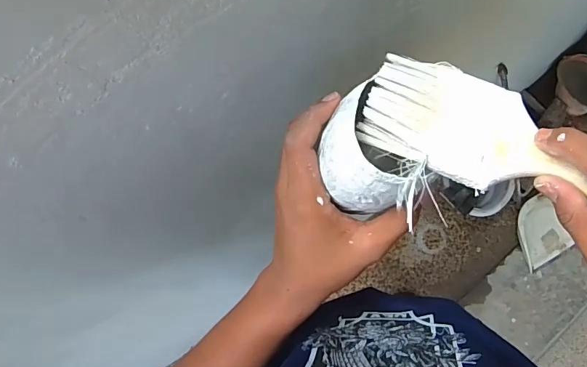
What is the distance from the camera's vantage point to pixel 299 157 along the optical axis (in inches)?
12.15

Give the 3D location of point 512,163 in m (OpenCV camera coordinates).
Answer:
(0.125, -0.009, 0.236)

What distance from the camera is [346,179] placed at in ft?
0.937

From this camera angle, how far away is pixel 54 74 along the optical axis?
223 mm

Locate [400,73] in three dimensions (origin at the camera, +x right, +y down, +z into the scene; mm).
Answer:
(65, -66, 261)

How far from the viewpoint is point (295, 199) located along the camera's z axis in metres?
0.321

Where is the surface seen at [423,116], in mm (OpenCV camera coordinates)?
(76, -39, 253)

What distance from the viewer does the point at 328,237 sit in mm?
324

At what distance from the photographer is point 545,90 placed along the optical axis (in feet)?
5.096

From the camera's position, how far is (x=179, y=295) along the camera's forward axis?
2.491 feet

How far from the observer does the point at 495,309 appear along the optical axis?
1.457 meters

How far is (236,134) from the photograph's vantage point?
17.31 inches
